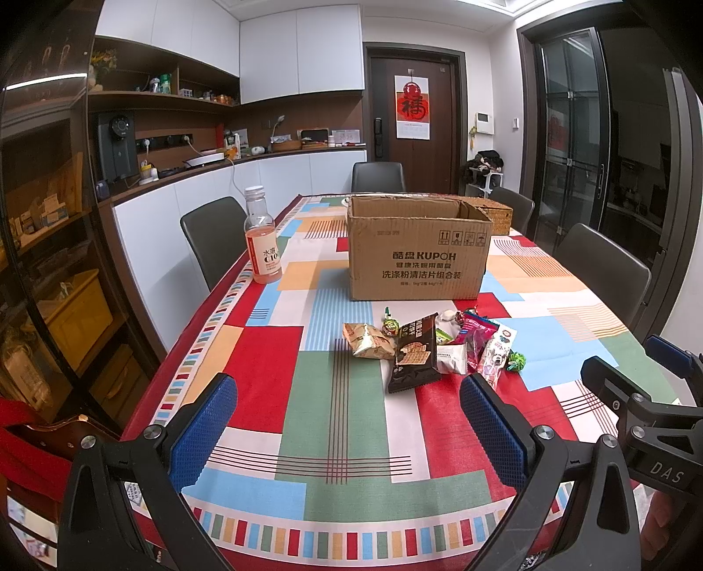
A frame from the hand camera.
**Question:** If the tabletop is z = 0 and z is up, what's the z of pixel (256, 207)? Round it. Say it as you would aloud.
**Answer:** Fifteen centimetres

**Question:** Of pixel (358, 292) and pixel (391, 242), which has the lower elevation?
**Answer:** Pixel (358, 292)

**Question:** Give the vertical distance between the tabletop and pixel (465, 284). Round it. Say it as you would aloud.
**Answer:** Four centimetres

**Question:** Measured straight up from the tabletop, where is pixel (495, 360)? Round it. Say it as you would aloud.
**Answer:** Two centimetres

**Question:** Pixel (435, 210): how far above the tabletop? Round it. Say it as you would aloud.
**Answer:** Thirteen centimetres

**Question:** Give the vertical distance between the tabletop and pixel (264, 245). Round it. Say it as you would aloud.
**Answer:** Eight centimetres

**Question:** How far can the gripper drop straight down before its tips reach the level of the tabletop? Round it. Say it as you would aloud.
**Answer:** Sixteen centimetres

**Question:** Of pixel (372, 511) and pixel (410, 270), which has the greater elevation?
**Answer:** Pixel (410, 270)

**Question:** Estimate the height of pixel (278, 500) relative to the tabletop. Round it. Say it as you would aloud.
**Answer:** Zero centimetres

